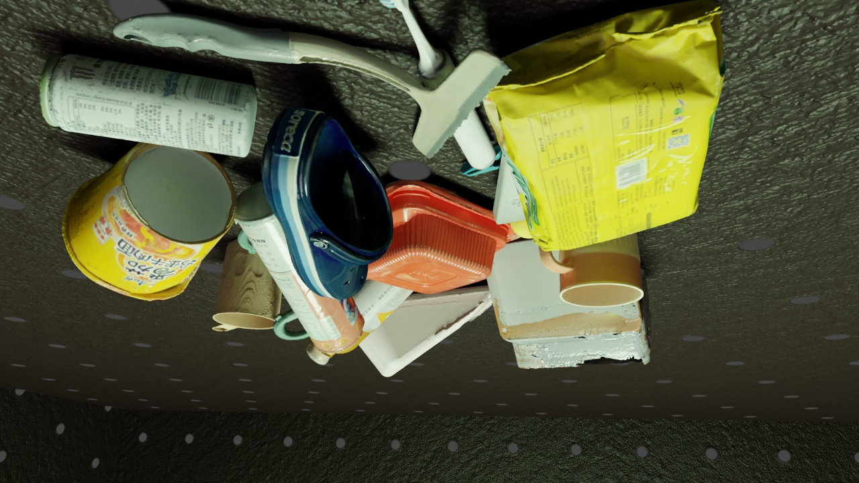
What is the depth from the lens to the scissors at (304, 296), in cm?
76.6
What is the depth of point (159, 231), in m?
0.538
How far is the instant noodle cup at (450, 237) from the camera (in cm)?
70.0
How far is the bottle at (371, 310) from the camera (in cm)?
82.1
